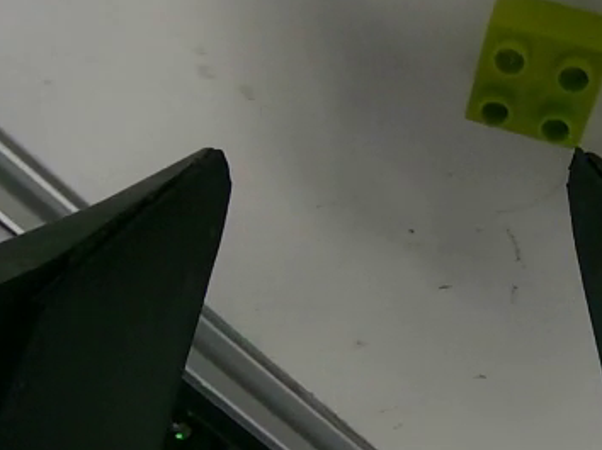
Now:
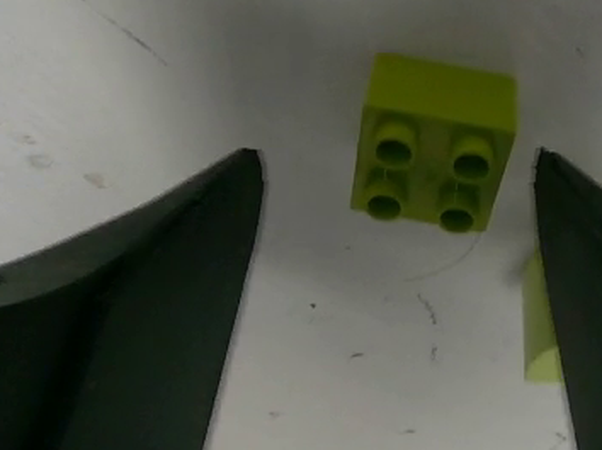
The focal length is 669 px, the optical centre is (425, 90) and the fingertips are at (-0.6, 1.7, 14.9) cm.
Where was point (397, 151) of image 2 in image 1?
[512, 61]
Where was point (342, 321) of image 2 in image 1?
[435, 252]
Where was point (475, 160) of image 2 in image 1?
[577, 73]
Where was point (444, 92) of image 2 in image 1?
[554, 21]
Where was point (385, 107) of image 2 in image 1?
[505, 27]
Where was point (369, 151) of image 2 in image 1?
[489, 60]
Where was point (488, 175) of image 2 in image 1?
[587, 88]
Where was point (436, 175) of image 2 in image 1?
[541, 89]
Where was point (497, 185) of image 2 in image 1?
[593, 99]
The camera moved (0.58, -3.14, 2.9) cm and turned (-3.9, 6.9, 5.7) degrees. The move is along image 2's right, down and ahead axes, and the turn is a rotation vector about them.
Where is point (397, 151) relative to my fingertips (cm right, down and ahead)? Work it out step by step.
Same point in image 1: (512, 61)
Lens distortion: small
Without the rotation = (512, 61) rotated by (3.9, -6.9, -5.7) degrees = (426, 11)
Disparity in y = 11 - 151 = -140 px
Pixels from centre = 11 - 90 = -79 px
Depth = (focal length × move down - pixels from centre × move ahead) / disparity = (669 × (-3.14) - (-79) × 2.9) / (-140) = (-2100.66 - (-229.1)) / (-140) = -1871.56 / (-140) = 13.4 cm
Right of the camera = (x - centre x) × depth / focal length = (397 - 425) × 13.4 / 669 = -0.6 cm
Down from the camera = (y - centre y) × depth / focal length = (151 - 90) × 13.4 / 669 = 1.2 cm
From the fingertips = (right, down, depth) - fingertips = (-0.6, 1.2, 13.4) - (-0.6, 1.7, 14.9) = (0.0, -0.5, -1.5) cm
Between the fingers? maybe
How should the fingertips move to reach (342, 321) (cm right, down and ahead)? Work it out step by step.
Same point in image 1: (435, 252)
Lens distortion: small
Without the rotation = (435, 252) rotated by (3.9, -6.9, -5.7) degrees = (368, 207)
Disparity in y = 207 - 321 = -114 px
Pixels from centre = 207 - 90 = 117 px
Depth = (focal length × move down - pixels from centre × move ahead) / disparity = (669 × (-3.14) - 117 × 2.9) / (-114) = (-2100.66 - 339.3) / (-114) = -2439.96 / (-114) = 21.4 cm
Right of the camera = (x - centre x) × depth / focal length = (342 - 425) × 21.4 / 669 = -2.7 cm
Down from the camera = (y - centre y) × depth / focal length = (321 - 90) × 21.4 / 669 = 7.4 cm
From the fingertips = (right, down, depth) - fingertips = (-2.7, 7.4, 21.4) - (-0.6, 1.7, 14.9) = (-2.1, 5.7, 6.5) cm
Between the fingers? no
